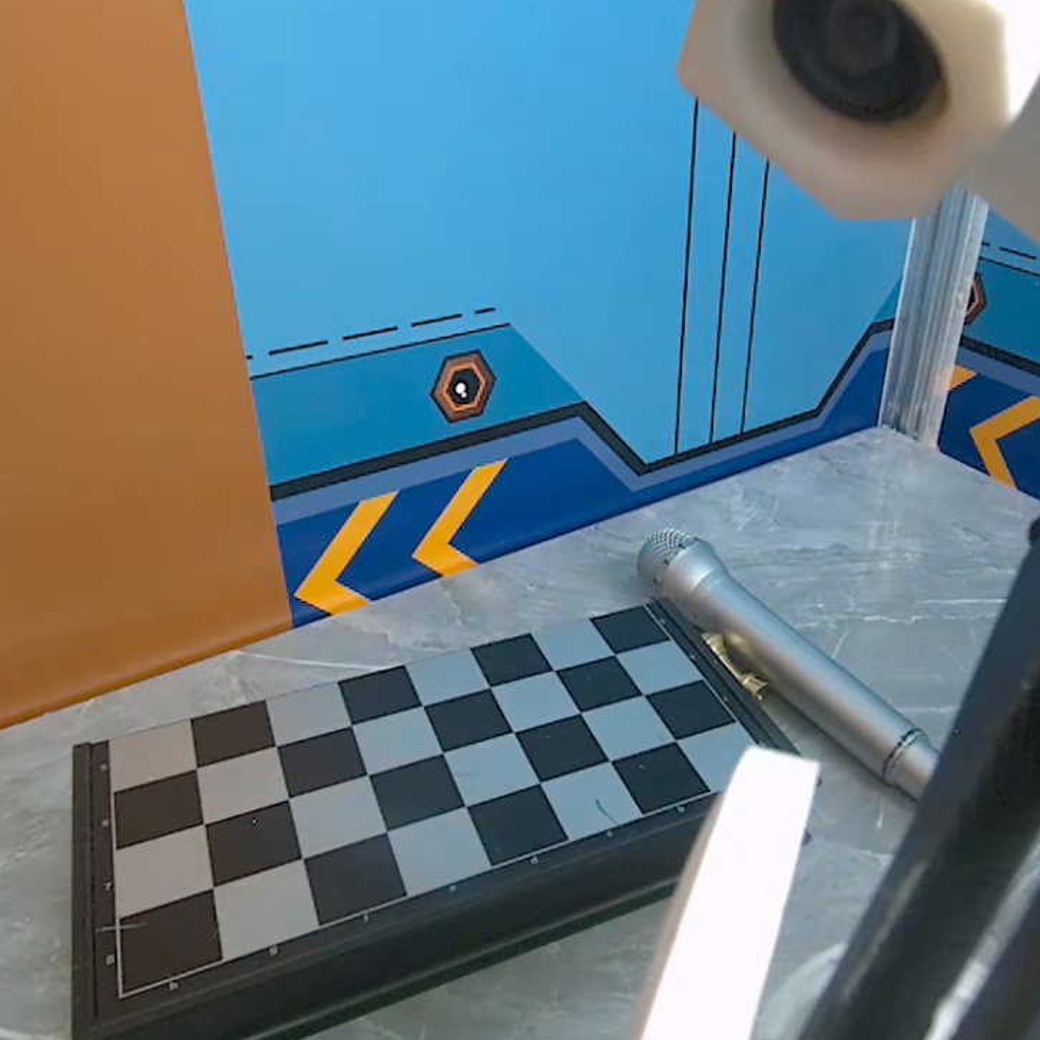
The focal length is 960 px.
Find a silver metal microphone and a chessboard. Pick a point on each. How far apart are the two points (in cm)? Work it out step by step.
Silver metal microphone: pixel (676, 560), depth ≈ 59.8 cm
Chessboard: pixel (333, 841), depth ≈ 41.4 cm
Gap in the image plane ≈ 19.7 cm
Depth gap = 59.8 - 41.4 = 18.4 cm
Distance = √(gap in the image plane² + depth gap²) = √(19.7² + 18.4²) = 27.0 cm
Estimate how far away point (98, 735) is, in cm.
52.0
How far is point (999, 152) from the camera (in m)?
0.10
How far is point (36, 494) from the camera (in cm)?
50.7
